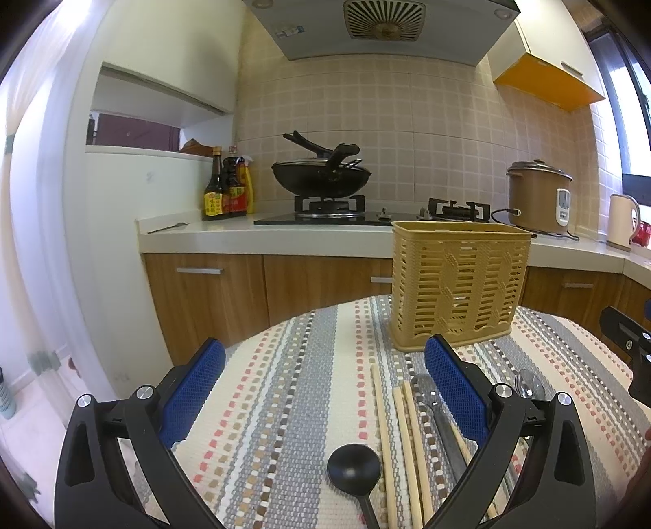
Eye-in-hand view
Range to the ladle at (355,465)? (Unit: cm)
13.2
At what distance from the camera does point (482,94) appear? (Unit: cm)
76.5
Now determine: point (273,272) or point (176,160), which is farther from the camera?
point (176,160)
Depth difference? point (484,105) vs. point (504,352). (Unit: cm)
53.4
What depth would a depth sensor at the camera report for point (258,167)? (Unit: cm)
105.1
